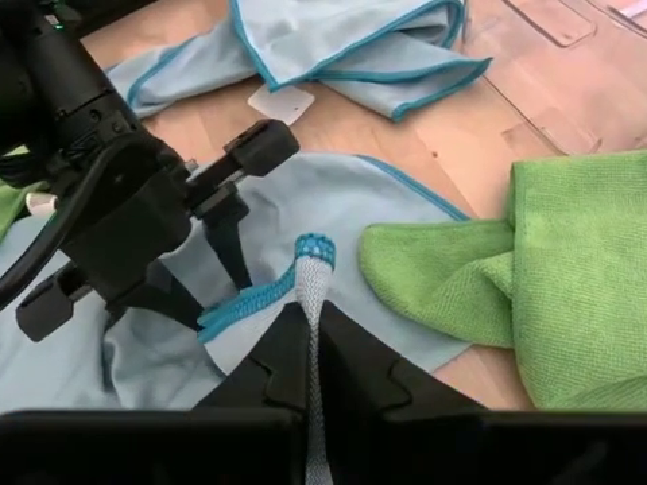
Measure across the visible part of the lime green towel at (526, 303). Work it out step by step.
Actual size ~ 13.1 cm
Endpoints: (526, 162), (526, 387)
Apparent size = 387 - 162 = 225 px
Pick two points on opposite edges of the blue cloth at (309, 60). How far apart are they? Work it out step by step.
Actual size ~ 29.8 cm
Endpoints: (128, 60), (489, 60)
Apparent size = 489 - 128 = 361 px
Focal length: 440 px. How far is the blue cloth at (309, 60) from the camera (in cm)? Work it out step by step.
Distance from the camera = focal length * actual size / apparent size = 440 * 29.8 / 361 = 36.3 cm
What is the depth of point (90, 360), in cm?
27.9
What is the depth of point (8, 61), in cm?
17.8
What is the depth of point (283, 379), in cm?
6.6
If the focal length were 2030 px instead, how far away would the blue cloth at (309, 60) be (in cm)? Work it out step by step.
Distance from the camera = focal length * actual size / apparent size = 2030 * 29.8 / 361 = 167.6 cm
